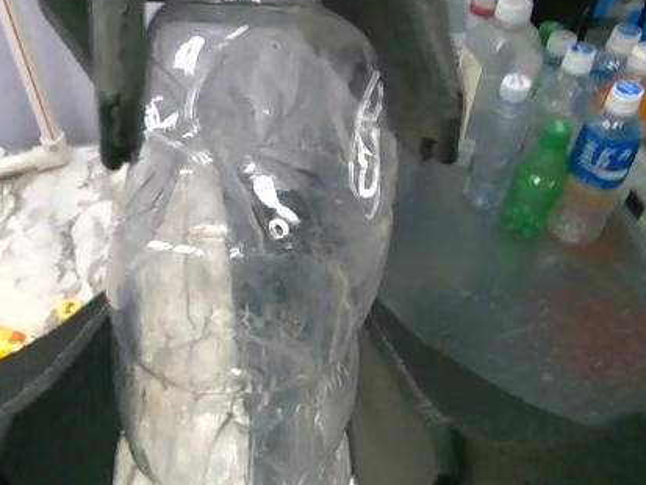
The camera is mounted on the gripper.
**Question:** So how far away from us is point [326, 318] in this picture in centimetres?
**Answer:** ~10.9 centimetres

**Question:** More than 33 centimetres between the camera and point [448, 218]?
**Answer:** yes

**Question:** Let me know the depth of point [199, 60]. [centimetres]
**Answer:** ~8.9 centimetres

**Question:** Depth reading at point [556, 266] in centimetres?
**Answer:** ~77.1 centimetres

**Question:** What is the direct line distance between point [97, 160] and point [448, 218] in centimetres?
**Answer:** ~49.8 centimetres

**Question:** Please compute the straight-line distance between point [556, 266] and point [326, 318]. [centimetres]
**Answer:** ~72.0 centimetres

**Question:** Depth comparison between point [107, 211] and point [579, 357]: which is farther?
**Answer:** point [107, 211]

**Question:** For this image, determine the depth of point [97, 160]. [centimetres]
**Answer:** ~86.1 centimetres

